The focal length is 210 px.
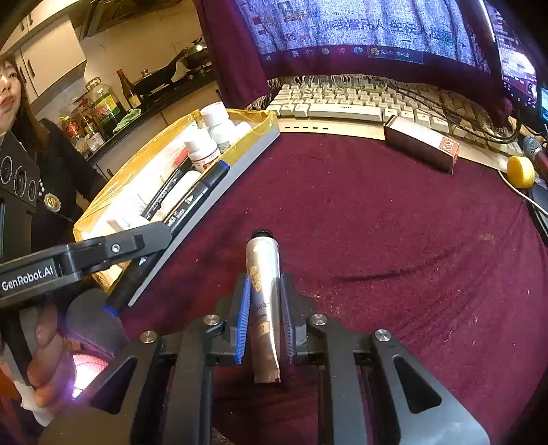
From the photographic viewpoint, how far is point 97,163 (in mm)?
637

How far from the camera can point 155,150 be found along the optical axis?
0.304 m

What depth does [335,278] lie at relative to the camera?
0.441 feet

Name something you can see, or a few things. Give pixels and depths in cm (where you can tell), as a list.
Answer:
- silver hand cream tube [263, 261]: 13.1 cm
- red-brown box [421, 144]: 16.7 cm
- keyboard [342, 103]: 25.2 cm
- yellow ball [520, 171]

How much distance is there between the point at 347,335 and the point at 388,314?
0.205 feet

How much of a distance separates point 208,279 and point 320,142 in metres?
0.206

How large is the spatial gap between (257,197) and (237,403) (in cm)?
18.0

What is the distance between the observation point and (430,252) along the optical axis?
11.9 cm

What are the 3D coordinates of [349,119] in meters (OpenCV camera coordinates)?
(0.119, -0.147, 0.251)

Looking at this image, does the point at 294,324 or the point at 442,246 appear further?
the point at 442,246

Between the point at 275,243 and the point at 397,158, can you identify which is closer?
the point at 275,243

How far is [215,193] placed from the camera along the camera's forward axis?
0.215 metres

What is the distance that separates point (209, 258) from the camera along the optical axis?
0.177m

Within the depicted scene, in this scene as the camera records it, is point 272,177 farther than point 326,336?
Yes

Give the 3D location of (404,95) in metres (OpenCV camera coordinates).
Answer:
(0.209, -0.193, 0.218)

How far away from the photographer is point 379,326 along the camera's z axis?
0.103 metres

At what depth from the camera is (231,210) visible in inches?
8.25

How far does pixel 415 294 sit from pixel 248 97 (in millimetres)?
366
